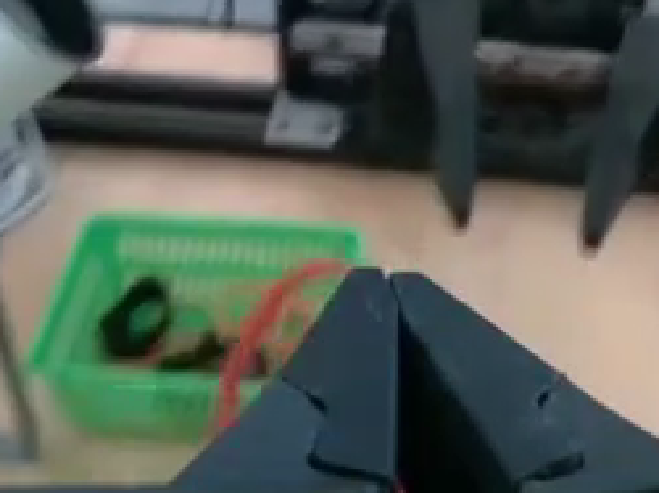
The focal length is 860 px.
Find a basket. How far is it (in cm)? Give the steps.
Location: (212, 257)
Edges: (189, 440), (200, 216)
Apparent span = √((200 − 189)² + (440 − 216)²) = 224 px
Actual span ≈ 11.8 cm
Depth = focal length × actual span / apparent span = 860 × 11.8 / 224 = 45.3 cm
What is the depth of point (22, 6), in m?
0.520
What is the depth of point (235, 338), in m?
0.460
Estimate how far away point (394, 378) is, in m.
0.076
